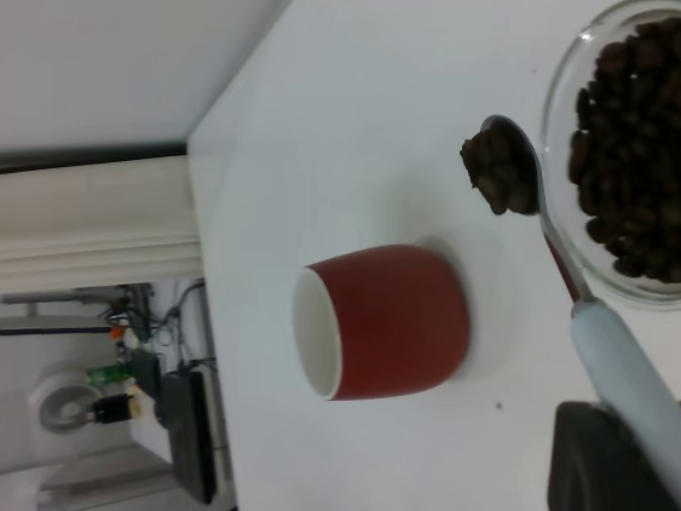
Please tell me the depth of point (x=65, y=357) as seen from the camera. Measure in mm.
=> 2940 mm.
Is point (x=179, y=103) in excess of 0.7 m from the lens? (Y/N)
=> Y.
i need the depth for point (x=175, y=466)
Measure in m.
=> 1.669 m.
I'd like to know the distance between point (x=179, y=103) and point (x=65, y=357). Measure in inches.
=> 91.1 in.
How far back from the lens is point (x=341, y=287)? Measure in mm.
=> 410 mm.
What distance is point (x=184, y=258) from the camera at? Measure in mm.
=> 1055 mm.
